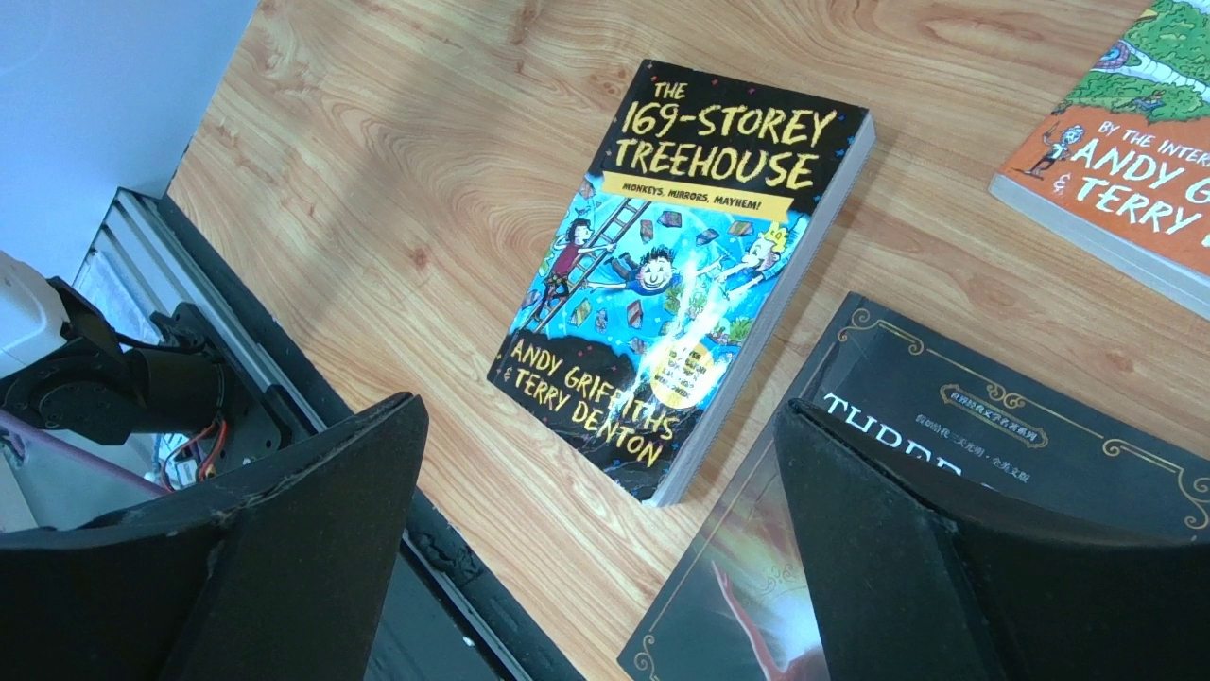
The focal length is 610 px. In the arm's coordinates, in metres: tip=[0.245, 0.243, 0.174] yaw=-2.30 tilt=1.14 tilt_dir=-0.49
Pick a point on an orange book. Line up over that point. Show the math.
Orange book: at (1107, 173)
Spot straight below the gripper: (756, 434)
Gap right in the picture: about 0.139 m
Gap up in the picture: about 0.086 m
Picture right, in the arm's axes = (cos(yaw), sin(yaw)) = (cos(-2.30), sin(-2.30)) = (-0.666, -0.746)
Picture up, in the arm's axes = (-sin(yaw), cos(yaw)) = (0.746, -0.666)
Move = gap right * picture right + gap up * picture up = 0.139 * (-0.666, -0.746) + 0.086 * (0.746, -0.666) = (-0.028, -0.161) m
Goal = tip + move = (0.245, 0.243) + (-0.028, -0.161) = (0.217, 0.082) m
Distance to move = sqrt((-0.028)^2 + (-0.161)^2) = 0.163 m
Lined up already (within 0.02 m)? 0.163 >= 0.02, so no
